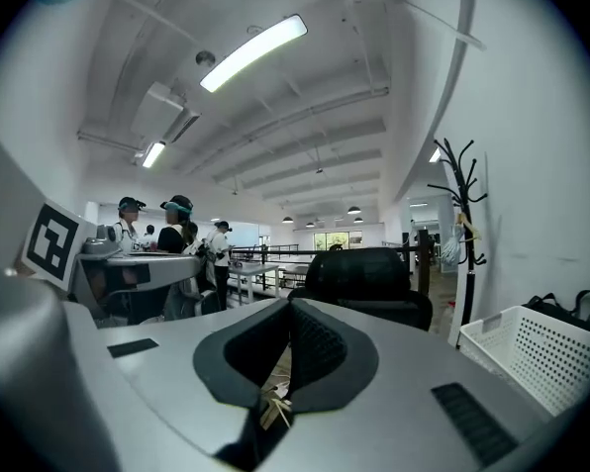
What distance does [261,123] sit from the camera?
88.98 inches

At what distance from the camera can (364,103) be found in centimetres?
197.2

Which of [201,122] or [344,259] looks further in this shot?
[201,122]

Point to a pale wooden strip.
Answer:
(268, 409)

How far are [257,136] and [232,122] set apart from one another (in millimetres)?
583

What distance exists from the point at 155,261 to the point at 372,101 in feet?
10.918

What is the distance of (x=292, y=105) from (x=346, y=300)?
9.034 ft

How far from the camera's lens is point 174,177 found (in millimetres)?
3695

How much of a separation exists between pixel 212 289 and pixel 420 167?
9.518 feet

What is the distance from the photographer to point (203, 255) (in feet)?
3.461

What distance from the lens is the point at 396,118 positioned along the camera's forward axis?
5.596 ft

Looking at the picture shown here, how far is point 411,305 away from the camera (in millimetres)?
430

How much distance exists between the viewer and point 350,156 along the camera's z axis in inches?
151.44

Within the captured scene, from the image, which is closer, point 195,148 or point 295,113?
point 295,113

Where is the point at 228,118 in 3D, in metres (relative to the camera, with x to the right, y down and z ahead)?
(-1.238, -2.183, 2.174)

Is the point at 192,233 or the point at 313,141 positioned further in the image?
the point at 313,141

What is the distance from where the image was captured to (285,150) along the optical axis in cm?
353.8

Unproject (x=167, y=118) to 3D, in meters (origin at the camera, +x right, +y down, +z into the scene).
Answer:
(-1.684, -1.538, 1.258)
